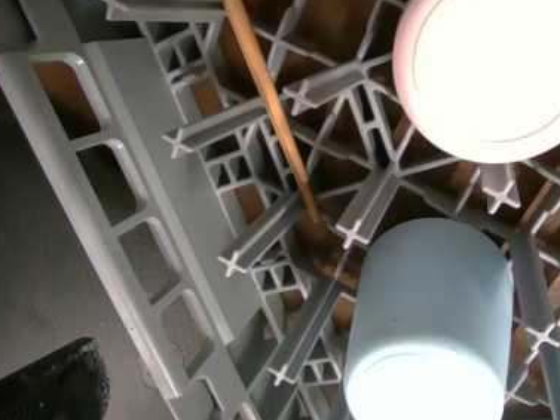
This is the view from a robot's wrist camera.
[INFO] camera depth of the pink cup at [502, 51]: 0.121 m
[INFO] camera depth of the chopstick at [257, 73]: 0.232 m
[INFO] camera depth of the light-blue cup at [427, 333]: 0.165 m
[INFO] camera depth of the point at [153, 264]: 0.247 m
